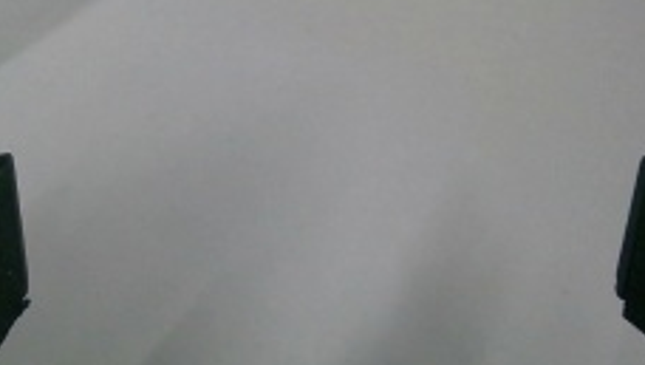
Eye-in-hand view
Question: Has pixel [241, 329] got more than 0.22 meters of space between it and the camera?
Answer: no

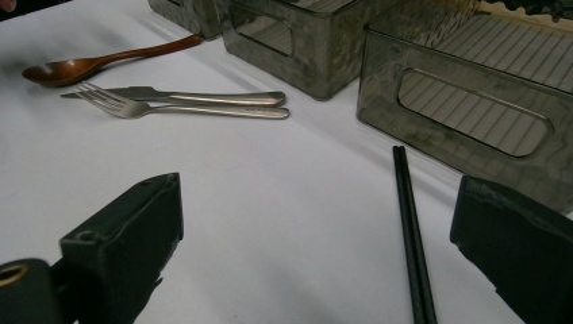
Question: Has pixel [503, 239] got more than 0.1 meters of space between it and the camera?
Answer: no

